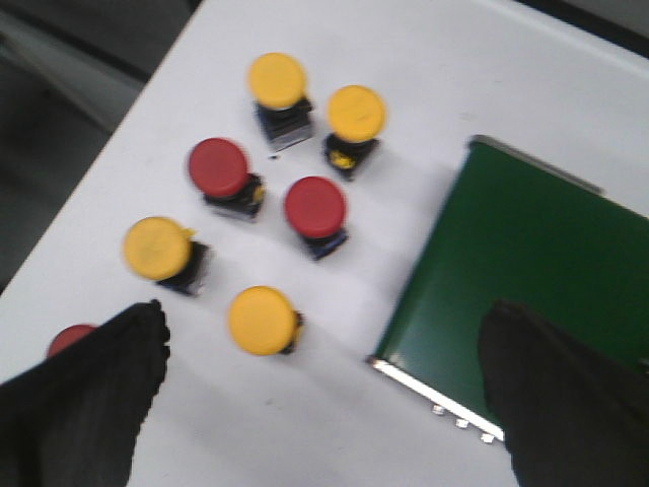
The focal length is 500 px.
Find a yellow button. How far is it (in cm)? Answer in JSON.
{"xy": [357, 111], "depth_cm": 30.7}
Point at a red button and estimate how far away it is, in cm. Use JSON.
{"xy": [314, 202], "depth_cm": 29.1}
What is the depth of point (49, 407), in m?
0.068
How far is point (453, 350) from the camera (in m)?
0.276
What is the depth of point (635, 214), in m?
0.297
